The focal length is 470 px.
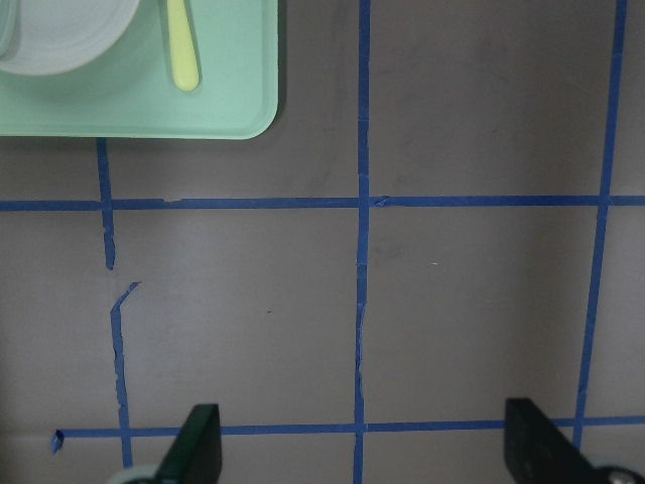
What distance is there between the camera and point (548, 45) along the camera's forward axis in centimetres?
42.6

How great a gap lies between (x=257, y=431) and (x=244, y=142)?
29.4 cm

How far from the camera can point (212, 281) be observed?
455 mm

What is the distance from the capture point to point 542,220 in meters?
0.456

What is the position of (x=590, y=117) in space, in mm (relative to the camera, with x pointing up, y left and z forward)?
(119, -251, 439)

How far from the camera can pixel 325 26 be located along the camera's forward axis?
0.416 m

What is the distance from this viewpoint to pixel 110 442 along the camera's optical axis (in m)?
0.483

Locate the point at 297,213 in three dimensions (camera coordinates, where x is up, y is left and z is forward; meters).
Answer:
(0.029, 0.025, 0.446)

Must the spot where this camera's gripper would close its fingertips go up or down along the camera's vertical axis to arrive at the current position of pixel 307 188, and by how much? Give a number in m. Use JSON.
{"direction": "up", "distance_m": 0.110}

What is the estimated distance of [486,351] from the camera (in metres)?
0.480

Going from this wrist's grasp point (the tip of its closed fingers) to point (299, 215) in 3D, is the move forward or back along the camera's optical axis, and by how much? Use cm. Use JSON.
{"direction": "forward", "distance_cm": 28.6}

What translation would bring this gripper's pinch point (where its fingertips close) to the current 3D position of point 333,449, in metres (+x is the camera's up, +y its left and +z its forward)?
(-0.159, 0.002, 0.334)

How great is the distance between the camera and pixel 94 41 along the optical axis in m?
0.401

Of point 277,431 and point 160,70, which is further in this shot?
point 277,431

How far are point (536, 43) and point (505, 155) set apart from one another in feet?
0.337

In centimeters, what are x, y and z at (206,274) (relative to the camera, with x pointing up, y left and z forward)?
(-3.0, 11.4, 45.4)

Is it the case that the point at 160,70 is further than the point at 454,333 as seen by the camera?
No

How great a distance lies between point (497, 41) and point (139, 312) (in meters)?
0.422

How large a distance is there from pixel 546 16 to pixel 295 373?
16.23 inches

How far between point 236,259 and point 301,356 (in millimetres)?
119

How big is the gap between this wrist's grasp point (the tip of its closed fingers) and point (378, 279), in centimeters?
30.5

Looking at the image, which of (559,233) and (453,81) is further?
(559,233)

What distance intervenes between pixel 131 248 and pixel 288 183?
0.534ft

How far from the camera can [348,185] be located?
44.3 cm

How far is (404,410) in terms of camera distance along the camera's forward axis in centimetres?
48.9
